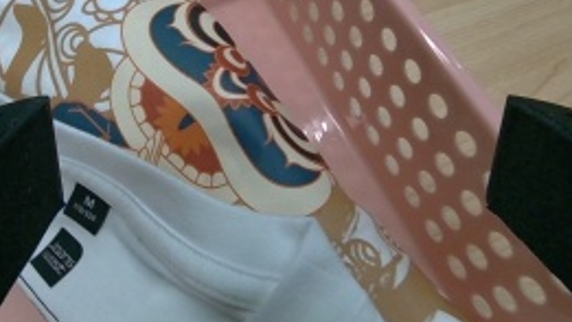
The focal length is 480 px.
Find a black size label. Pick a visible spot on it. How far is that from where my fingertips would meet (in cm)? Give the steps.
Where the fingertips would meet: at (279, 141), depth ≈ 11.2 cm
Black size label: at (71, 235), depth ≈ 17.4 cm
Forward = object depth - fingertip depth = 17.4 - 11.2 = 6.2 cm
Right of the fingertips ≈ -7.0 cm
Down from the fingertips ≈ 3.8 cm
Distance = sqrt(forward^2 + right^2 + down^2) = sqrt(6.2^2 + (-7.0)^2 + 3.8^2) = 10.1 cm
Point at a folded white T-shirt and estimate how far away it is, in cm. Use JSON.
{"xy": [134, 86], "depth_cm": 16.8}
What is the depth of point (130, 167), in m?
0.152
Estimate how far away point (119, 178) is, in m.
0.159
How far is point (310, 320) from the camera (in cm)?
12.8
